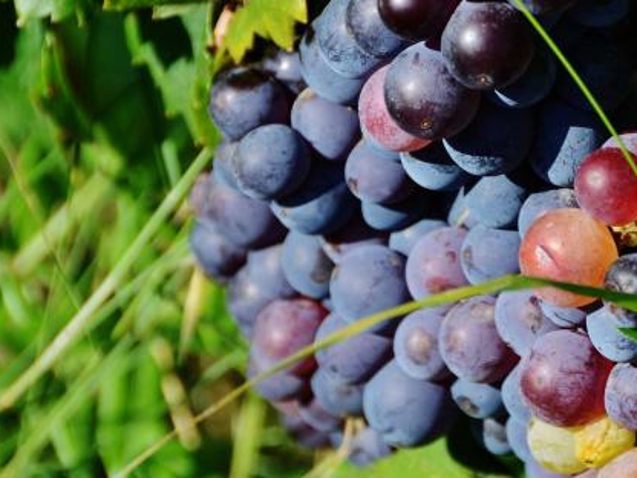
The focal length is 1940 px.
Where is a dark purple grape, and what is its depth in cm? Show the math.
Position in the image: (427, 95)
Edges: (394, 60), (460, 129)
Size in the image = sqrt((460 - 394)^2 + (129 - 60)^2) = 95 px
Physical size: about 1.5 cm
Distance from the camera = focal length * physical size / size in the image = 1940 * 1.5 / 95 = 30.6 cm
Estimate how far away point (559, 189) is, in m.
0.327
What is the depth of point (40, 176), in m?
0.433
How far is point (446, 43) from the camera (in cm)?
30.3
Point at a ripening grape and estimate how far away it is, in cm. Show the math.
Position in the image: (567, 253)
Edges: (536, 291), (599, 222)
Size in the image = sqrt((599 - 536)^2 + (291 - 222)^2) = 93 px
Physical size: about 1.5 cm
Distance from the camera = focal length * physical size / size in the image = 1940 * 1.5 / 93 = 31.3 cm
